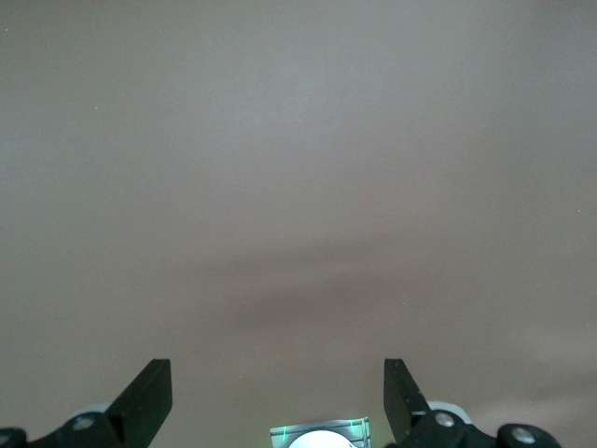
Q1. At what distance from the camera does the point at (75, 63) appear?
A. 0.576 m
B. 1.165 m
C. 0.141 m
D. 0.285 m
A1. A

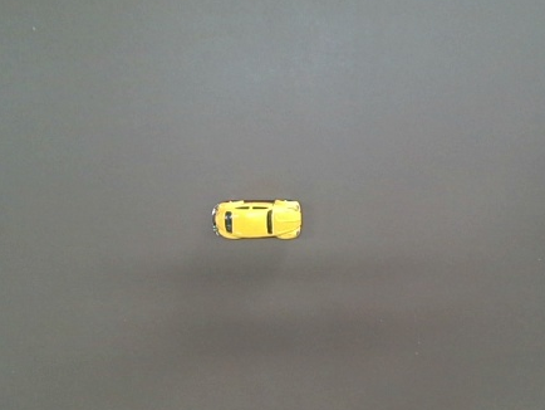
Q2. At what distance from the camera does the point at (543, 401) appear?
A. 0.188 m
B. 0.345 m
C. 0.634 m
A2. C

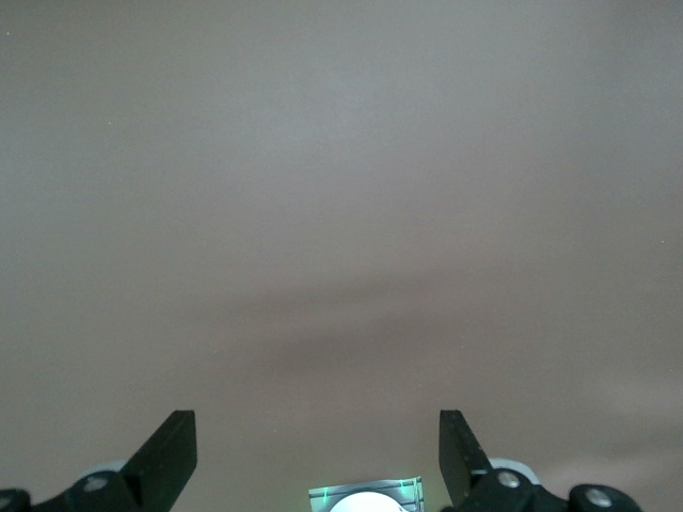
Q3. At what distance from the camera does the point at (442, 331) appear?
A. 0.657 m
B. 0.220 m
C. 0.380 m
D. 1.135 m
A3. A

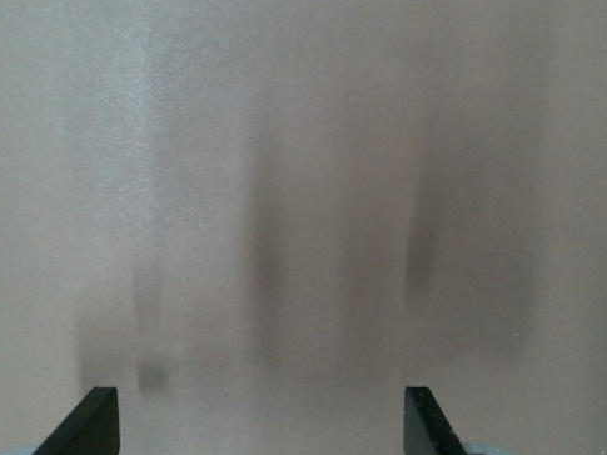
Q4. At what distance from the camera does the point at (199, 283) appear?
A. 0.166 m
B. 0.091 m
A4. A

